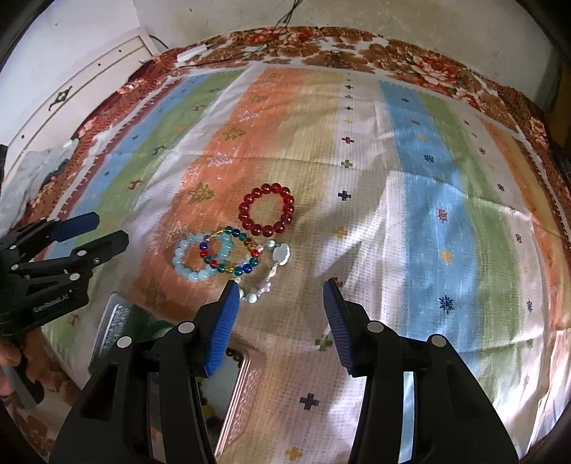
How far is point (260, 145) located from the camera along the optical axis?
1.068 ft

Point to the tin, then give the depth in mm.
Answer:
(114, 321), 148 mm

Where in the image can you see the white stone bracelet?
(271, 271)

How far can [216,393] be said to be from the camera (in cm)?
16.1

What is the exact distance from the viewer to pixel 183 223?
26.3cm

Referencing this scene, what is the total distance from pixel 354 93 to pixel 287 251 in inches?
16.10

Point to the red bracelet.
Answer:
(267, 210)

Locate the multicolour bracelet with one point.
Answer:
[228,253]

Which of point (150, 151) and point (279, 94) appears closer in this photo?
point (150, 151)

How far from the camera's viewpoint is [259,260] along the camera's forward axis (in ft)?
0.76

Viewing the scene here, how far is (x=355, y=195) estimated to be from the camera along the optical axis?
0.26 m

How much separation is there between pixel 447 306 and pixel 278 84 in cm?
54.6

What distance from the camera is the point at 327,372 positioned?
162 millimetres

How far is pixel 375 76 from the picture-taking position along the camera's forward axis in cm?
46.9

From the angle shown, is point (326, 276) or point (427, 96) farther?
point (427, 96)

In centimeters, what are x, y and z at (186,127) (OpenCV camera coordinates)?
(-20.0, -21.5, 37.7)

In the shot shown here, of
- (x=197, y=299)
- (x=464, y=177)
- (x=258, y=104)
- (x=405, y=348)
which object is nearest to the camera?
(x=405, y=348)

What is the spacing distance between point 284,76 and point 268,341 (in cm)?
58.1

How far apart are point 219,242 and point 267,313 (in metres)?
0.10

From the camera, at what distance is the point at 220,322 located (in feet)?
0.28

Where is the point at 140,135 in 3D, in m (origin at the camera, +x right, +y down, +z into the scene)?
(-0.334, -0.227, 0.391)
